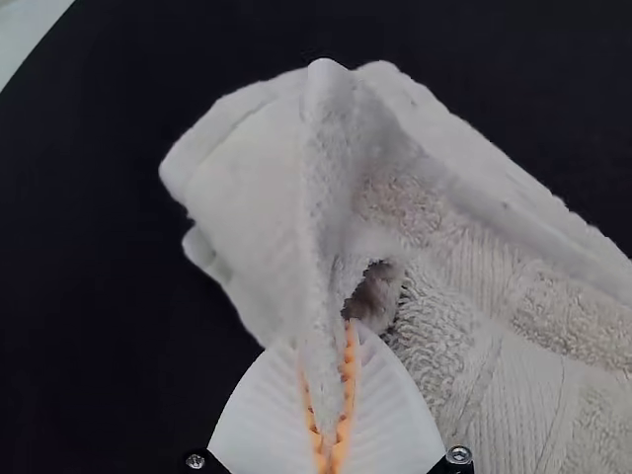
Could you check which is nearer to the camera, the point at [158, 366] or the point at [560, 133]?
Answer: the point at [560, 133]
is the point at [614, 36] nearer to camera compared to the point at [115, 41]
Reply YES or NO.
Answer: YES
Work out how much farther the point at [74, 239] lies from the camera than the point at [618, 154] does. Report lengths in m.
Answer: ~0.099 meters
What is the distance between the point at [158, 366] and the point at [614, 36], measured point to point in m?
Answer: ~0.245 meters
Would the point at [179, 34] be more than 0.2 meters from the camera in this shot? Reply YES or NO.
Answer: YES
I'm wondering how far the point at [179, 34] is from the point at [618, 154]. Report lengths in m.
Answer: ~0.255 meters
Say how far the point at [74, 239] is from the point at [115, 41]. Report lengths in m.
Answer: ~0.153 meters
